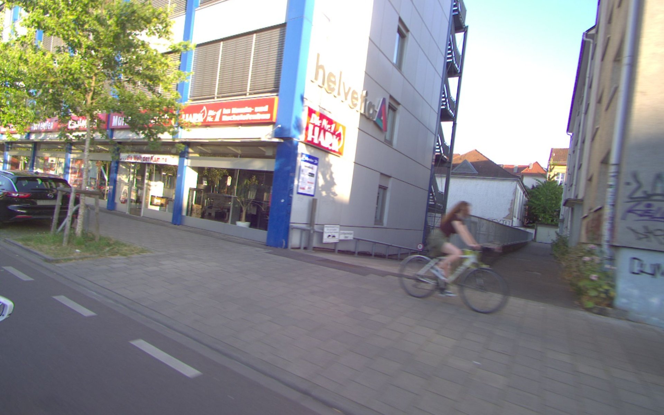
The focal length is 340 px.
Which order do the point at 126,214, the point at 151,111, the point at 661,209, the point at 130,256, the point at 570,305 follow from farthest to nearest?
the point at 126,214 → the point at 151,111 → the point at 130,256 → the point at 570,305 → the point at 661,209

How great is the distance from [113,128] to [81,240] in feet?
31.1

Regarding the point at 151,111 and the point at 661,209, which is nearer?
the point at 661,209

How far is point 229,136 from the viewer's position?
11120 mm

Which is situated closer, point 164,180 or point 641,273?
point 641,273

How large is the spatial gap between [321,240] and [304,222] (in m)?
1.16

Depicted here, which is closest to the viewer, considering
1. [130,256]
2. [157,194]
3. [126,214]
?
[130,256]

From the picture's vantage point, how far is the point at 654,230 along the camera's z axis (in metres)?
5.68

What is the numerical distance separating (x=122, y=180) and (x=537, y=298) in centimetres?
1682

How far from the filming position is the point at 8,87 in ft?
42.7

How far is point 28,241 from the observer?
751cm

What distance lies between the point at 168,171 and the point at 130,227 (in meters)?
7.03

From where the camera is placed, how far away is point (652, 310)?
5.69m

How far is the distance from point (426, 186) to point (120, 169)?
15988 millimetres

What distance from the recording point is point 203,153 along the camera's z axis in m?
14.9

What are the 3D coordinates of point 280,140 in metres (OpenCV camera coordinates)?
(-1.53, -2.13, 9.87)

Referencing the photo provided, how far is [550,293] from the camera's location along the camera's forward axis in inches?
301

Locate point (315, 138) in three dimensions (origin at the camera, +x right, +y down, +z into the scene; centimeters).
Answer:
(-55, -229, 1039)

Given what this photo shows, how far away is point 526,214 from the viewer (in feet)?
208

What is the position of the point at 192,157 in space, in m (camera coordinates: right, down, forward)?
(-5.23, -2.12, 12.66)

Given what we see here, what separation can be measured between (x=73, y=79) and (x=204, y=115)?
4808 mm

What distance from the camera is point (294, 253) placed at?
9236 millimetres

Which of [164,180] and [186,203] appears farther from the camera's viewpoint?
[164,180]
